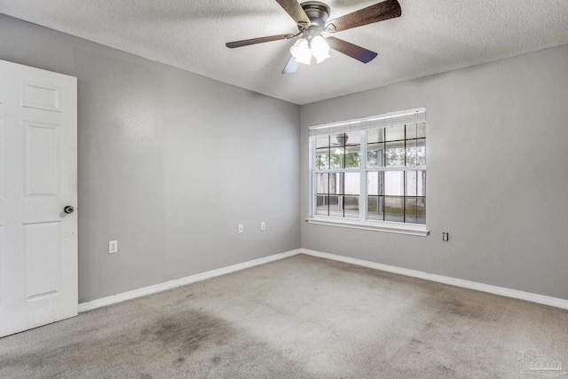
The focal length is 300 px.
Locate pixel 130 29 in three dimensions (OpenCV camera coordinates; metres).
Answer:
(-1.28, -1.34, 2.55)

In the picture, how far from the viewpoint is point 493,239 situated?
3170mm

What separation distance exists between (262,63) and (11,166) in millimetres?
2341

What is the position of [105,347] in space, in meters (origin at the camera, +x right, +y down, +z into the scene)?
(-1.23, 1.08, 2.09)

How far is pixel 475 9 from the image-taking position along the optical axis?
222 centimetres

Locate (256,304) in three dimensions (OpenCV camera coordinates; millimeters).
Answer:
(-259, 1071, 2824)

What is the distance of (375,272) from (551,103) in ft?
8.18

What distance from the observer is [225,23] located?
2.42m

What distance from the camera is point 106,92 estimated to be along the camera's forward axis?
2.85 metres

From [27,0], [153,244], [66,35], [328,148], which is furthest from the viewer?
[328,148]

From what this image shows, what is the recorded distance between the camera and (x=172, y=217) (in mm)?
3342

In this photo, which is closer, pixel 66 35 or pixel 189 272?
pixel 66 35

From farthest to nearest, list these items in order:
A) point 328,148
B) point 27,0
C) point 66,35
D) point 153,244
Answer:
point 328,148 → point 153,244 → point 66,35 → point 27,0

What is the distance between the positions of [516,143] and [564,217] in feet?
2.62

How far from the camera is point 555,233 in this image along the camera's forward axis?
2840mm

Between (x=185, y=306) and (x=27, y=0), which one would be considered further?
(x=185, y=306)

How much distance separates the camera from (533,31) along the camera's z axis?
99.3 inches

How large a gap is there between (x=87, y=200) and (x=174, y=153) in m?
0.97

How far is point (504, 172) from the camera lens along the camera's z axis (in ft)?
10.2

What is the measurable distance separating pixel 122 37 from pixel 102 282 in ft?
7.29

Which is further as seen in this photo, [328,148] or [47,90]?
[328,148]

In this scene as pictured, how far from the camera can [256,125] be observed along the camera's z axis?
4227 millimetres

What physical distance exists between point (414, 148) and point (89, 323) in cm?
386
